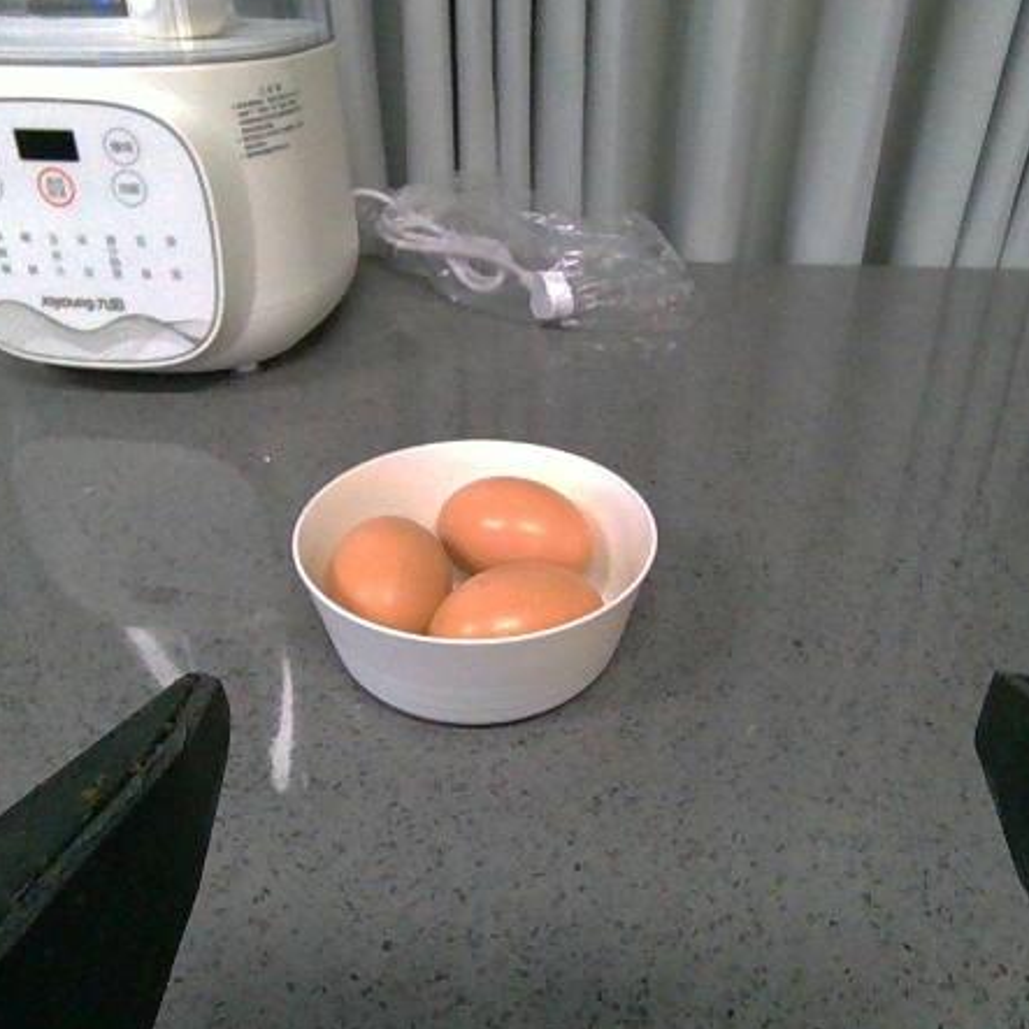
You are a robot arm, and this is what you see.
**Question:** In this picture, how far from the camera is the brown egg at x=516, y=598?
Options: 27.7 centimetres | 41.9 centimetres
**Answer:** 27.7 centimetres

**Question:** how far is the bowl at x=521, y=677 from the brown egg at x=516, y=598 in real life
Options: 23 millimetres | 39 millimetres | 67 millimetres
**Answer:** 23 millimetres

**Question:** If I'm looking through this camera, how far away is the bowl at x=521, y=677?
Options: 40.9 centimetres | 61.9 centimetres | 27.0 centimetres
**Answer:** 27.0 centimetres

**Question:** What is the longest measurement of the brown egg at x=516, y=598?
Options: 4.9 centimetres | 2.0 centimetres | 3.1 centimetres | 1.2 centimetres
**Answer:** 4.9 centimetres

